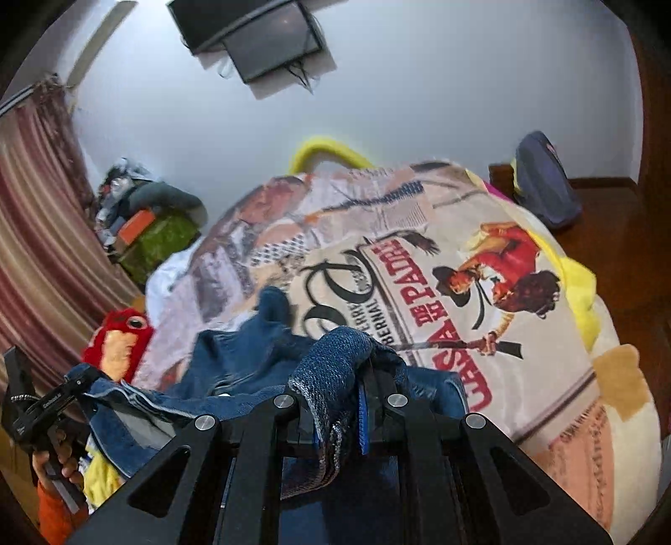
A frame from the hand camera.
Report the depth value at the printed blanket at x=440, y=293. Answer in centimeters. Digits only.
27.8
When you look at this photo, can you tell me which of the two, the dark bag at x=545, y=188 or the surface at x=417, y=240, is positioned farther away from the camera that took it?
dark bag at x=545, y=188
Please give distance of the printed blanket at x=440, y=293 from the dark bag at x=545, y=188. Answer in centimeters. Digits only.
110.3
Does the surface at x=373, y=134 or the surface at x=168, y=307 sit farther from the camera?
surface at x=373, y=134
